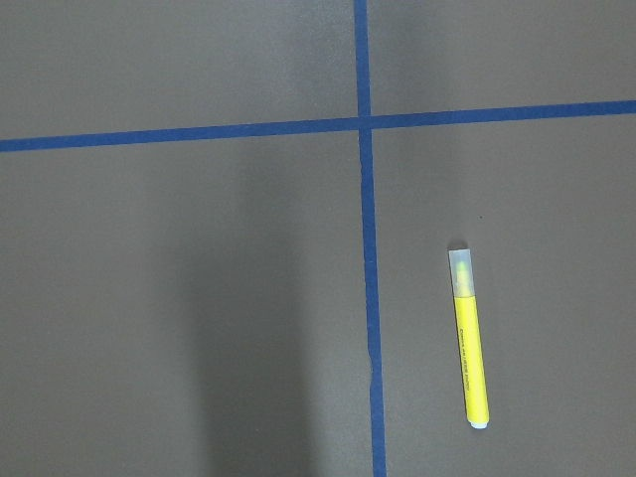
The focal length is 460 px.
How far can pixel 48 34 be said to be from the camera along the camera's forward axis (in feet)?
1.25

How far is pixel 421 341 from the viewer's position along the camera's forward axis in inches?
14.18

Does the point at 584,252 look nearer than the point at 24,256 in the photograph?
Yes

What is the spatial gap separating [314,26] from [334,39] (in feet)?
0.06

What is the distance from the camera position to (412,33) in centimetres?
36.2

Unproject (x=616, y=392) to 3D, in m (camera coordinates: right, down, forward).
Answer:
(0.229, 0.119, 0.350)

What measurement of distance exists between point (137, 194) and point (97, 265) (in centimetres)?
6.8

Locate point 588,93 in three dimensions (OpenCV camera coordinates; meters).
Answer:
(0.209, -0.110, 0.353)

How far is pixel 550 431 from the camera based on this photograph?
35.3 cm

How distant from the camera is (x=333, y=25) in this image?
14.41 inches

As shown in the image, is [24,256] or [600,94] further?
[24,256]

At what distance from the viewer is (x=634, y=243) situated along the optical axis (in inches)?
13.77

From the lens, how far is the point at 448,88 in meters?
0.36

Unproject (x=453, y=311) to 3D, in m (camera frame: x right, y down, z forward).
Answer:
(0.106, 0.058, 0.359)

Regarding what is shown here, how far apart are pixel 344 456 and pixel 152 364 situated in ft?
0.56

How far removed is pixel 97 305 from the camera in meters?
0.38

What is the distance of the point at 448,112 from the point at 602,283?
0.18 metres

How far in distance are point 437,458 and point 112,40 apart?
428 millimetres

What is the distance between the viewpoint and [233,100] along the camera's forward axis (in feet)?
1.22

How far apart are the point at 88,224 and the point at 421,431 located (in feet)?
1.04
